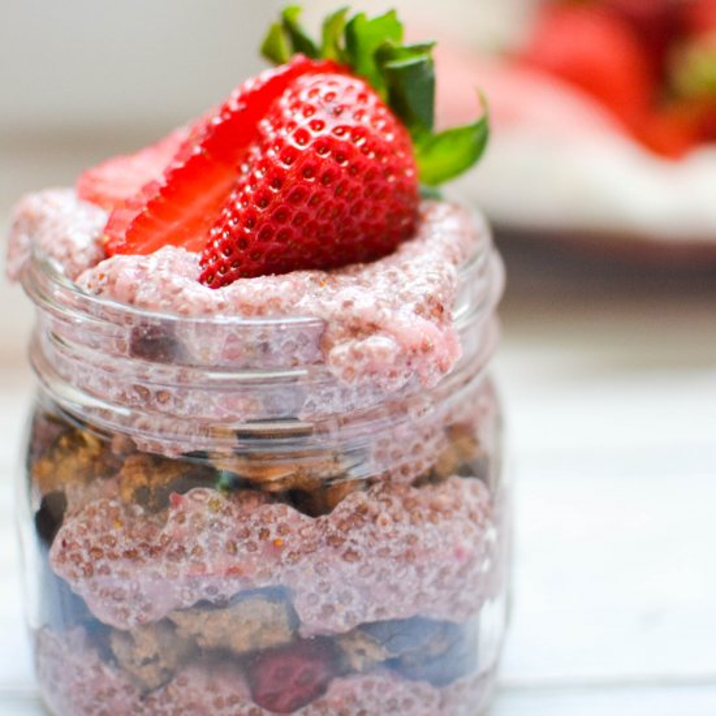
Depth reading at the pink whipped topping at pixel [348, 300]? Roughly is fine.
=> Roughly 25 centimetres
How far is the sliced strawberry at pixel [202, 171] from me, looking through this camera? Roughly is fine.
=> Roughly 27 centimetres
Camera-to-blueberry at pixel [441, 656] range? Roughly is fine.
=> Roughly 27 centimetres
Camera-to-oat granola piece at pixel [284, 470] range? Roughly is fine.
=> Roughly 26 centimetres
